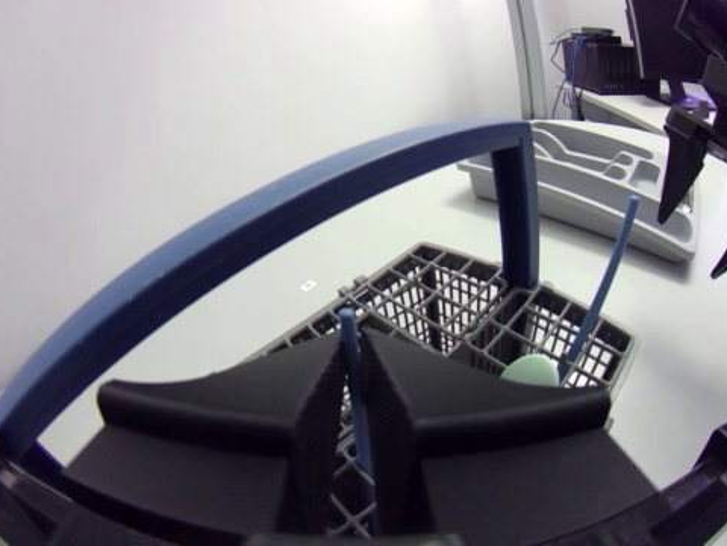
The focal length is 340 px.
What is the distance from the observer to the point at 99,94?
358 millimetres

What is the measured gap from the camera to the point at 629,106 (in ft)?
2.52

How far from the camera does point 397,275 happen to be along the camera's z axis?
199 millimetres

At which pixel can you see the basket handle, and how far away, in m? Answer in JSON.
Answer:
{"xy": [262, 205], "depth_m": 0.066}

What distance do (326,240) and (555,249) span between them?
31.0cm

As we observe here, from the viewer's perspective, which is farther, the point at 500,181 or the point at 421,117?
the point at 421,117

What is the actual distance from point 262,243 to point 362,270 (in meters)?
0.35

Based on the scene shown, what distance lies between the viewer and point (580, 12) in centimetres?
124.4

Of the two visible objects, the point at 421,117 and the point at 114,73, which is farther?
the point at 421,117

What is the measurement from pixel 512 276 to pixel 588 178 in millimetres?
346

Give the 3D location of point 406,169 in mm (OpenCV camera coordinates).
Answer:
(11, -26, 82)

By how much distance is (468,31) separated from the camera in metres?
0.83

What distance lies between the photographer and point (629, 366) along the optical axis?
0.11m

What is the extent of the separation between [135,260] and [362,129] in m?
0.55

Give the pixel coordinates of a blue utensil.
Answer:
(356, 417)

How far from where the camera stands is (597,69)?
84.5cm

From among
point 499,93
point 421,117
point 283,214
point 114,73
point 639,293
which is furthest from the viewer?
point 499,93

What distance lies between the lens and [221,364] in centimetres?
33.5

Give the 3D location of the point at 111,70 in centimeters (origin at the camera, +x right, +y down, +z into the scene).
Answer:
(-39.1, -30.5, 35.4)
